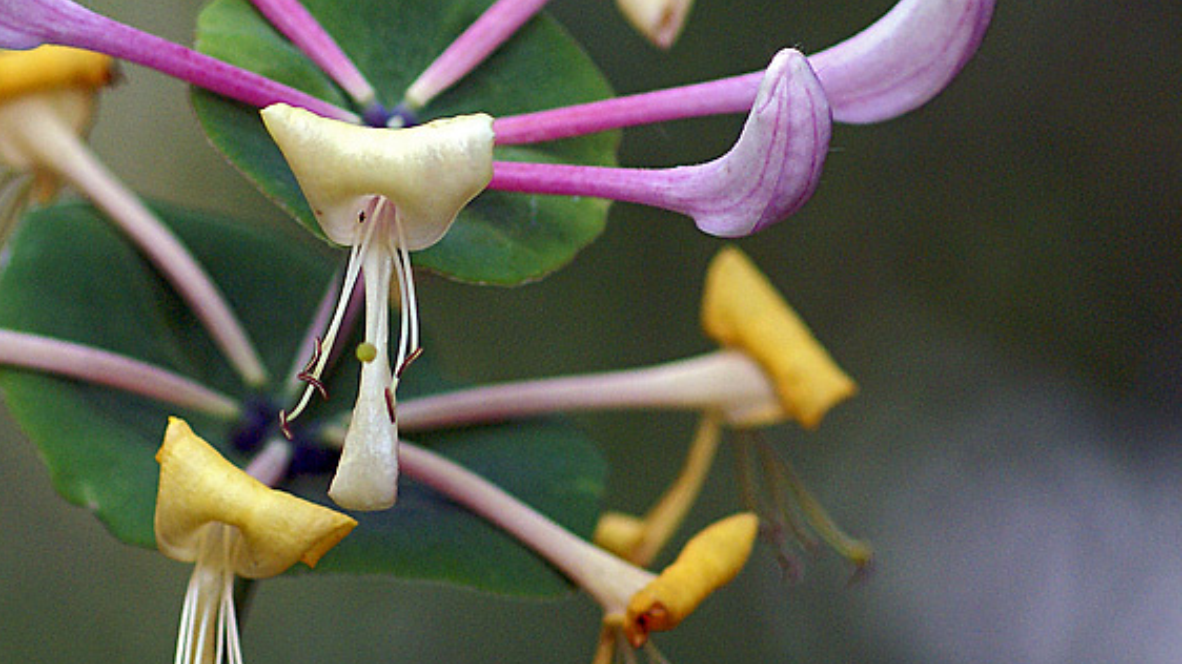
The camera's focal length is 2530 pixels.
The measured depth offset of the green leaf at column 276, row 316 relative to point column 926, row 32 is thirty-eight millimetres.
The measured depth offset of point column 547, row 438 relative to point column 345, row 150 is forty-four millimetres.
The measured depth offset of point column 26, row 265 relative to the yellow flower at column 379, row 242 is thirty millimetres.
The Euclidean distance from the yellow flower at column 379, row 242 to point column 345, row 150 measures ten millimetres.
